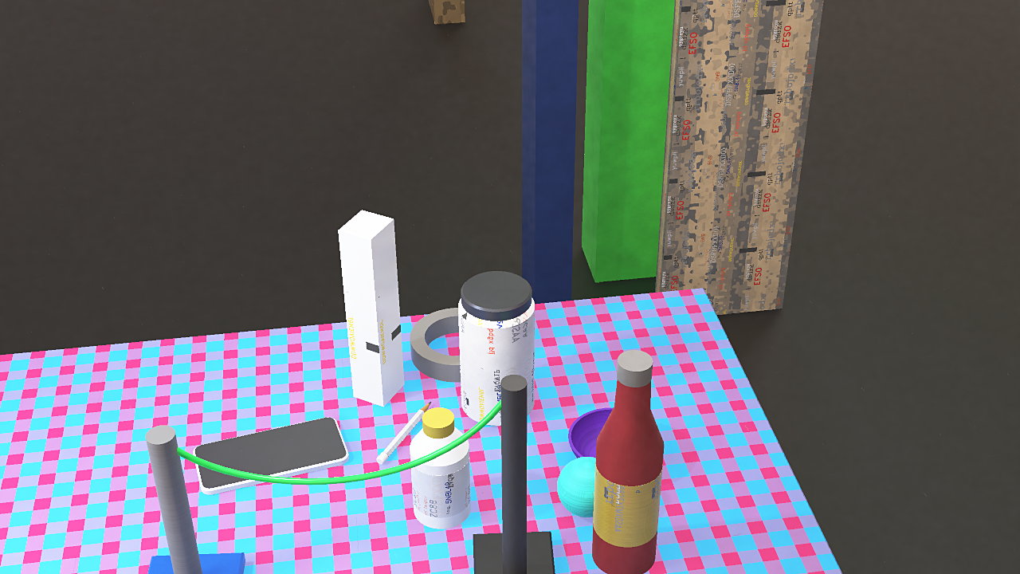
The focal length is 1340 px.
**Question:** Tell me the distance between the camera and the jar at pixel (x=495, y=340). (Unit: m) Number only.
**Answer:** 1.35

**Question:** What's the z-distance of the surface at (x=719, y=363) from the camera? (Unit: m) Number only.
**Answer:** 1.51

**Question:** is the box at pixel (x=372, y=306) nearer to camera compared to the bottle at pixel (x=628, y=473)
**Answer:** Nope

